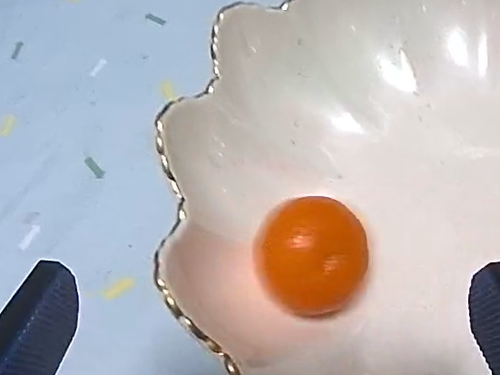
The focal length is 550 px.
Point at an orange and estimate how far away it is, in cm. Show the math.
Pixel: (312, 251)
Edges: (311, 196), (311, 317)
Size in the image = 317 - 196 = 121 px
True size ≈ 4.6 cm
Distance from the camera = focal length × true size / size in the image = 550 × 4.6 / 121 = 20.9 cm
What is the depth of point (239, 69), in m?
0.237
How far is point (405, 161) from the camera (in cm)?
25.8
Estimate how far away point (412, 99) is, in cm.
27.5
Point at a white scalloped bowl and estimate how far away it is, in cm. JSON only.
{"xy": [393, 92], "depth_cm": 27.5}
